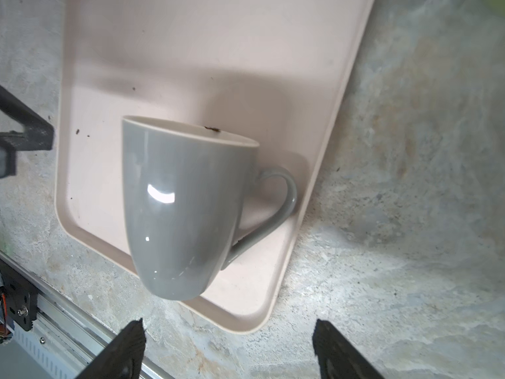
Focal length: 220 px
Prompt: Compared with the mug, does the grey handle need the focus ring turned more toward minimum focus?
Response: no

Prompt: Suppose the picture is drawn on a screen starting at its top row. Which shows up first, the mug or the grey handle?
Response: the mug

